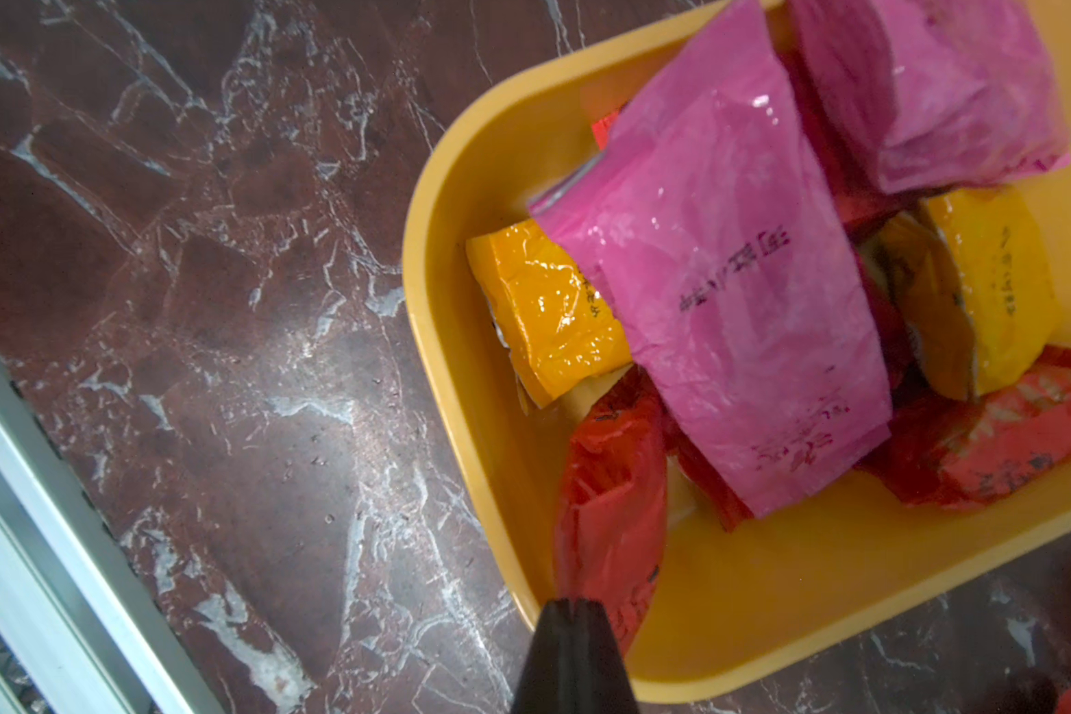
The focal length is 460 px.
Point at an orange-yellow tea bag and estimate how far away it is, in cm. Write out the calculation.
Location: (563, 336)
Endpoints: (508, 227), (583, 378)
Size in the image = √((583 - 508)² + (378 - 227)²) = 169 px
True size ≈ 4.9 cm
Distance = focal length · true size / size in the image = 460 · 4.9 / 169 = 13.3 cm
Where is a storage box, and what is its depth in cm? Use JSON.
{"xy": [765, 593], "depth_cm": 14.8}
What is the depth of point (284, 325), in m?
0.175
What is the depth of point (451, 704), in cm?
18.9
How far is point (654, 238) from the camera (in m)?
0.101
